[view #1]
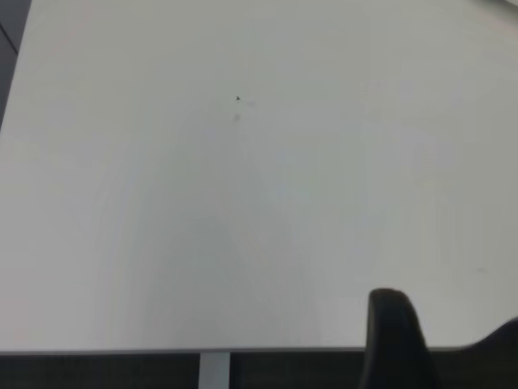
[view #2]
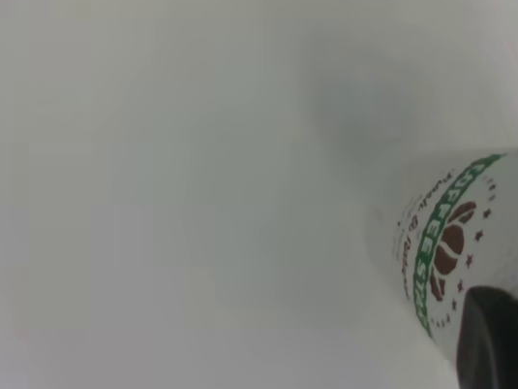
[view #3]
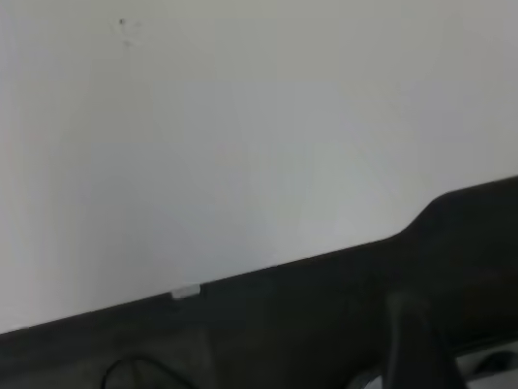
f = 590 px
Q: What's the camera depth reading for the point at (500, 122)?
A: The image puts the point at (500, 122) at a depth of 51.4 centimetres.
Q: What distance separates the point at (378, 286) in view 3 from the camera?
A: The distance from the camera to the point at (378, 286) in view 3 is 137.5 centimetres.
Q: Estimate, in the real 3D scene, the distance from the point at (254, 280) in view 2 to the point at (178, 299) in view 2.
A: distance from the point at (254, 280) in view 2 to the point at (178, 299) in view 2 is roughly 4.4 centimetres
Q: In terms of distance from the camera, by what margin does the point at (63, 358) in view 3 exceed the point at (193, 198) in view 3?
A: With the point at (193, 198) in view 3 set to zero depth, the point at (63, 358) in view 3 sits at 81.7 centimetres.
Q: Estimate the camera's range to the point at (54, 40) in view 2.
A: The point at (54, 40) in view 2 has a depth from the camera of 32.2 centimetres.
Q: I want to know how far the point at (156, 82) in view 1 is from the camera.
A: The point at (156, 82) in view 1 appears at a camera distance of 59.4 centimetres.
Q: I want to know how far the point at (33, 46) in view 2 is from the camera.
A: The camera sees the point at (33, 46) in view 2 at a depth of 32.3 centimetres.
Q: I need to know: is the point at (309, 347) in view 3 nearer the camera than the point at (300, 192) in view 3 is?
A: No
